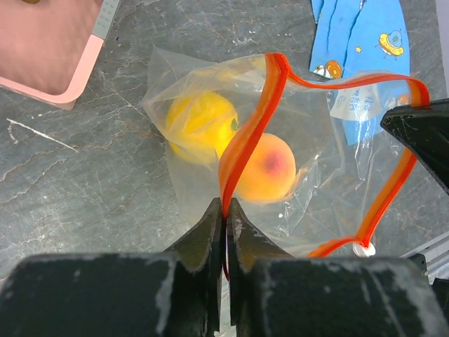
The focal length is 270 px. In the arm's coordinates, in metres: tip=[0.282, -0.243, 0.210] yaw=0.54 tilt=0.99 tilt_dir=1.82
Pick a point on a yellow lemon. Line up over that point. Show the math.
Yellow lemon: pixel (201, 122)
Spot straight below the gripper: (159, 191)
Error right in the picture ≈ 0.039 m
Error up in the picture ≈ 0.078 m
Picture right, in the arm's axes = (cos(yaw), sin(yaw)) = (cos(0.54), sin(0.54)) = (0.858, 0.514)
Picture up, in the arm's axes = (-sin(yaw), cos(yaw)) = (-0.514, 0.858)
Move = error right × picture right + error up × picture up = 0.039 × (0.858, 0.514) + 0.078 × (-0.514, 0.858) = (-0.007, 0.087) m
New position = tip + move = (0.282, -0.243) + (-0.007, 0.087) = (0.275, -0.156) m
Distance to move = √((-0.007)² + 0.087²) = 0.087 m
Lined up before moving (within 0.02 m)? 0.087 ≥ 0.02, so no
